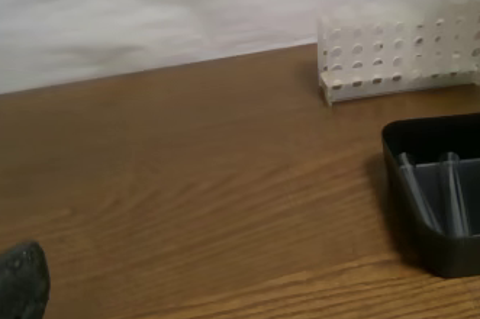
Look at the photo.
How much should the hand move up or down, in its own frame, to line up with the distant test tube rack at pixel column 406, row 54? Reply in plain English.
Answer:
Move the gripper 103 millimetres down.
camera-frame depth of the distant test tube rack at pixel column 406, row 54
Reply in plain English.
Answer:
I'd estimate 495 millimetres.
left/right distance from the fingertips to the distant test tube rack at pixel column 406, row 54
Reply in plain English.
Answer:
Best guess: 129 millimetres to the right.
